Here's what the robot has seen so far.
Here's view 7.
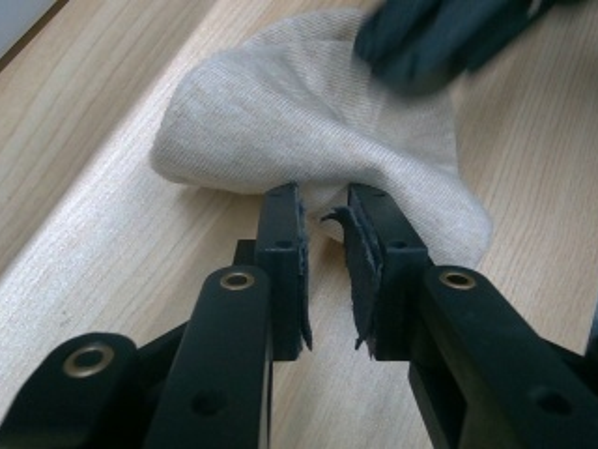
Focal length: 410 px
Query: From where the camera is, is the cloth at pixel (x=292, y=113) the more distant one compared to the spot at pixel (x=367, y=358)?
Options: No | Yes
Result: No
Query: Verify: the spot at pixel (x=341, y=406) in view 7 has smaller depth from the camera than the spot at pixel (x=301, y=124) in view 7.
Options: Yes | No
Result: No
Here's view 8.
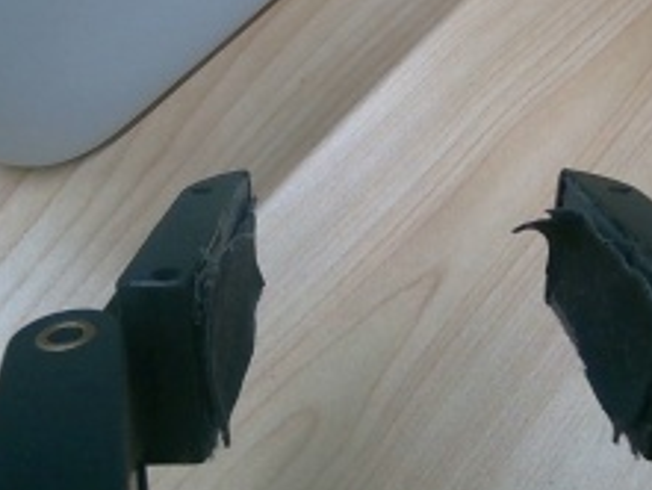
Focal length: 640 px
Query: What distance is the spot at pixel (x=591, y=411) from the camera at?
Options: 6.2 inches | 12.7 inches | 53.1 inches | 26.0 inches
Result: 6.2 inches
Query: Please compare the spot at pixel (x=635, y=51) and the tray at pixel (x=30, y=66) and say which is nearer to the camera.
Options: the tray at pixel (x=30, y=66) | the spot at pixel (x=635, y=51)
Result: the tray at pixel (x=30, y=66)
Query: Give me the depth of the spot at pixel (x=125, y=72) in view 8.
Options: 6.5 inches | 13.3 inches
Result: 6.5 inches
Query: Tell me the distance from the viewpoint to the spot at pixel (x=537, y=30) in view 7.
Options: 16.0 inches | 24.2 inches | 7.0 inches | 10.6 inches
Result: 7.0 inches
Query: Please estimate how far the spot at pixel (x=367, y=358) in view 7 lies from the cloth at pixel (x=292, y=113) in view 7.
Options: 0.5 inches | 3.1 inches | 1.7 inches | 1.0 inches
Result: 3.1 inches
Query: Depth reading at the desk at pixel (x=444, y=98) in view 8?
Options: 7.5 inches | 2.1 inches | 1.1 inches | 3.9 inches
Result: 7.5 inches
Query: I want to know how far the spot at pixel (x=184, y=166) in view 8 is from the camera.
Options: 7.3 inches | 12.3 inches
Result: 7.3 inches
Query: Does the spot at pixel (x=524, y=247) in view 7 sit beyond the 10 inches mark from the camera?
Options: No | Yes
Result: No
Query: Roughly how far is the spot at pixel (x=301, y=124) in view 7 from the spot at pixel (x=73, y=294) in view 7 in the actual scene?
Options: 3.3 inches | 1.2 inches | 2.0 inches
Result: 3.3 inches
